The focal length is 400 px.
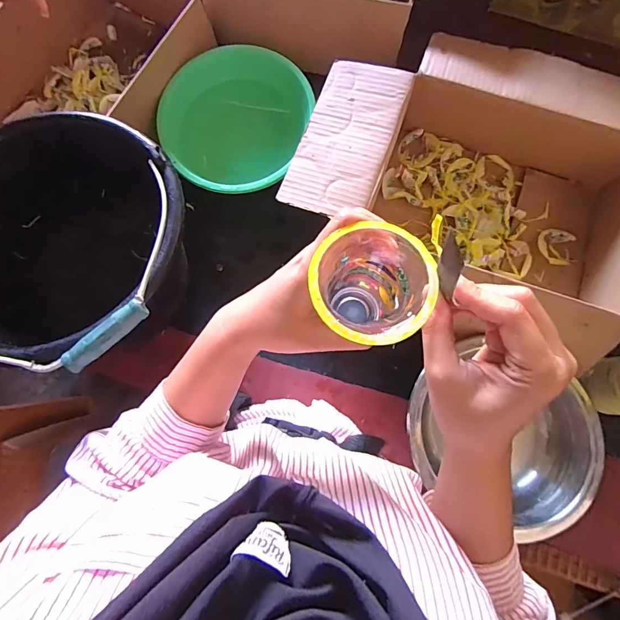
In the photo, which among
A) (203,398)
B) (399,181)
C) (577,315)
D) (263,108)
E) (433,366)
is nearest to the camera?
(433,366)

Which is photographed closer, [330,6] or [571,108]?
[571,108]

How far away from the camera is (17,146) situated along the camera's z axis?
1.450ft

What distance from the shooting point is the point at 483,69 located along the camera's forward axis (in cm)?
53.4

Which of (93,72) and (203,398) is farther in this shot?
(93,72)

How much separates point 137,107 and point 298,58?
0.30 m

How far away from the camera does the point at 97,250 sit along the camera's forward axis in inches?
23.40

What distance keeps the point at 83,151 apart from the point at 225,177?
0.20 metres

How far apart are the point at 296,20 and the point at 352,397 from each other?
1.976 ft

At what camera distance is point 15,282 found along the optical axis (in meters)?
0.49

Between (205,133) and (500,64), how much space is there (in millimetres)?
432

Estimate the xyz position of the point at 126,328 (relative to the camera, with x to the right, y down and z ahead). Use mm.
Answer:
(-156, 14, 336)

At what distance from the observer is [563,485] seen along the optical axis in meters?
0.53

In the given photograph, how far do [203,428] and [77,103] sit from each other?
60.2 cm

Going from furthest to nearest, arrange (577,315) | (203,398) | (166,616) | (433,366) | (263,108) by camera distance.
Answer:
1. (263,108)
2. (577,315)
3. (203,398)
4. (433,366)
5. (166,616)

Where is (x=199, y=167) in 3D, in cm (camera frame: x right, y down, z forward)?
(-17.2, -22.2, 59.4)

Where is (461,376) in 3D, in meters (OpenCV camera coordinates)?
(0.082, 0.035, 0.231)

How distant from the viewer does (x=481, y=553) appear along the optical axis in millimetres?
284

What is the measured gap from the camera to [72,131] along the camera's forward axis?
499 millimetres

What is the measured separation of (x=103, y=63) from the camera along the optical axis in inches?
24.73

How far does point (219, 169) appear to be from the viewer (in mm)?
596

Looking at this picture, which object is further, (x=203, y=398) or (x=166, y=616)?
(x=203, y=398)

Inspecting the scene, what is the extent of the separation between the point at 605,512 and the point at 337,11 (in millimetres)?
849
